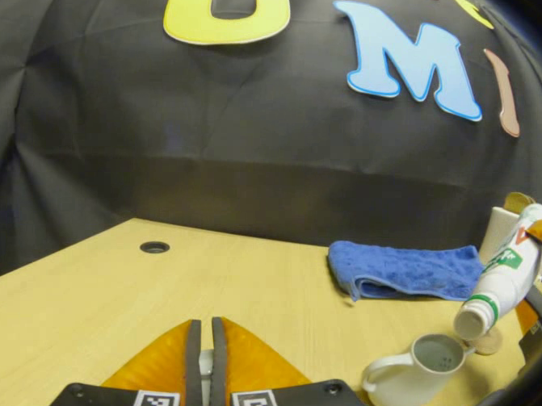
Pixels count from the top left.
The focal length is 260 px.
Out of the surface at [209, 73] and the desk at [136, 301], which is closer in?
The desk at [136, 301]

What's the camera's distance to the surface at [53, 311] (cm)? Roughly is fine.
21 cm

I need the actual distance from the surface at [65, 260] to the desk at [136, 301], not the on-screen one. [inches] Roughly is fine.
8 in

